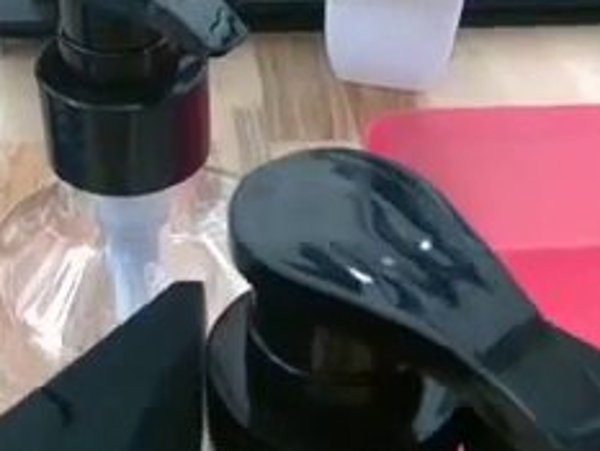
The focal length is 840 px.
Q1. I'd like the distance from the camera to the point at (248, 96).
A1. 0.437 meters

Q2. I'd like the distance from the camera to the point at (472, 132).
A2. 0.324 meters

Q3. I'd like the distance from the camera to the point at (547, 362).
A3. 0.081 meters

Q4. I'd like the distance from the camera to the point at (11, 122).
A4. 0.408 meters

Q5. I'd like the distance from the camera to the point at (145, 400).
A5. 0.073 meters

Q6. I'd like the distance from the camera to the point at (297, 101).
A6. 0.438 meters

